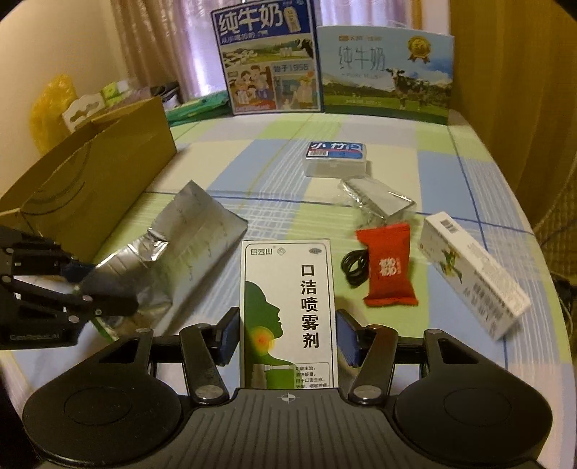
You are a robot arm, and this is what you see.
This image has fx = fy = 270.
> Is the blue label at (342, 150) more than 20 cm from where the picture was taken? (Y/N)
Y
> Report the depth value at the red candy packet at (388, 269). Measure in centimeters.
20.7
> Which is at a greater distance from the camera, the long white box at (472, 274) or the spot at pixel (404, 140)?
spot at pixel (404, 140)
